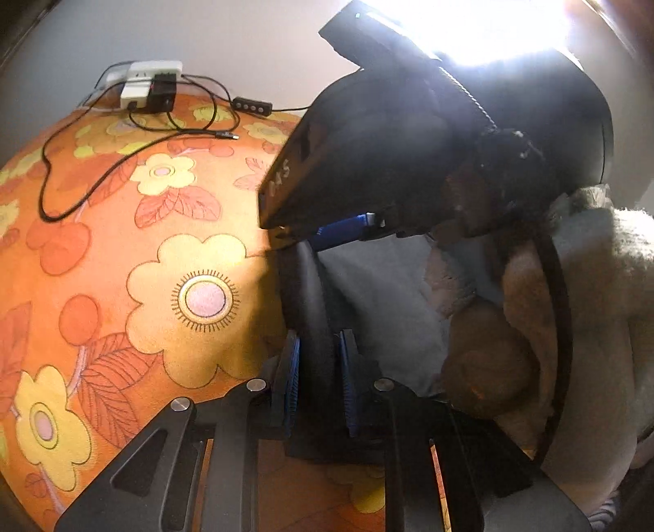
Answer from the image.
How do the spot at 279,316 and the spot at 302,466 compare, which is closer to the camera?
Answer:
The spot at 302,466
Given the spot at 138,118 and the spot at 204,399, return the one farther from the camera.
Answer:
The spot at 138,118
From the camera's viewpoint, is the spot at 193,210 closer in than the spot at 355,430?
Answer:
No
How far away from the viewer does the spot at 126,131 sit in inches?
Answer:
7.9 in
